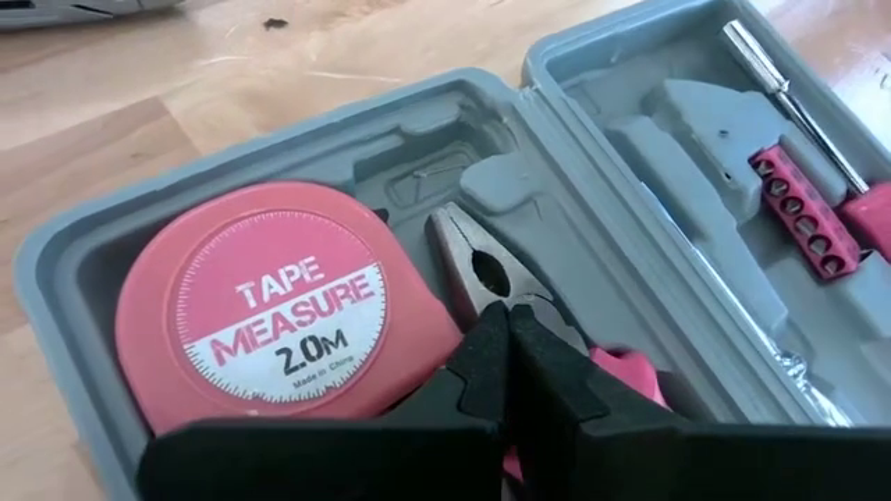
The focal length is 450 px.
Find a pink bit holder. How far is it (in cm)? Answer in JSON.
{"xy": [806, 209], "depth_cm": 15.0}
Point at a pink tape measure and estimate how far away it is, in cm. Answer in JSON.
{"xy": [265, 313], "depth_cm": 8.5}
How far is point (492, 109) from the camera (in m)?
0.127
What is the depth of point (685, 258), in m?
0.114
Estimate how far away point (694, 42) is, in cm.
18.3
